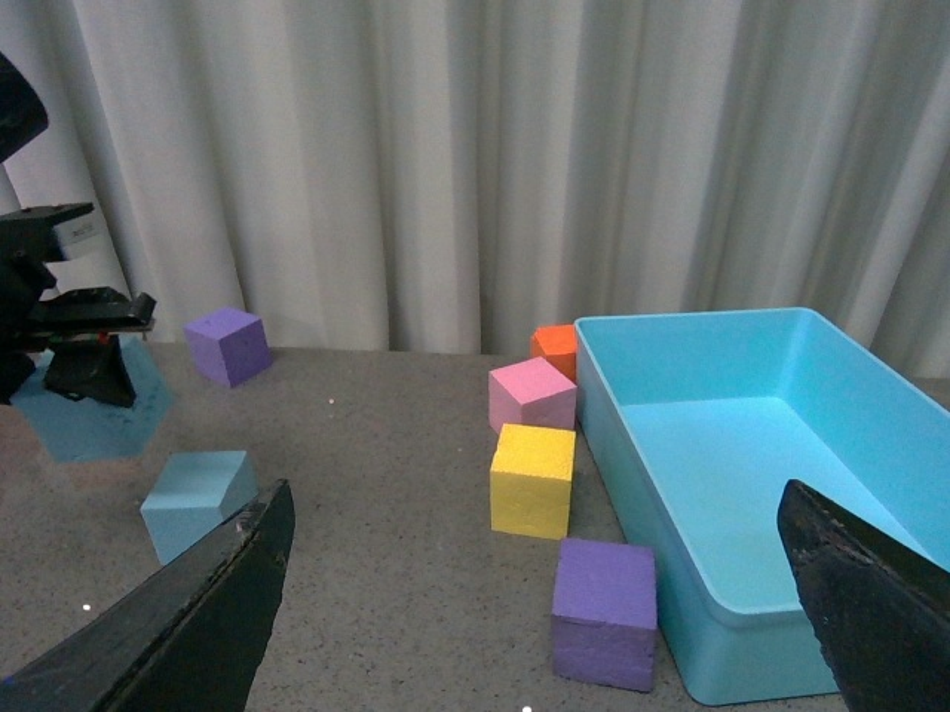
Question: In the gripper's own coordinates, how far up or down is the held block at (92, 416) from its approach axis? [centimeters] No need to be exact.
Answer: 14 centimetres down

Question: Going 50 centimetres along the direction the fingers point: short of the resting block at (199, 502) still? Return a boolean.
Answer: false

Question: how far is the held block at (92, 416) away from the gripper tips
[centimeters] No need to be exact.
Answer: 36 centimetres

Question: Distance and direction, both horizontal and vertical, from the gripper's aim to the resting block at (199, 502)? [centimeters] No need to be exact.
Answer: 20 centimetres left, 22 centimetres down

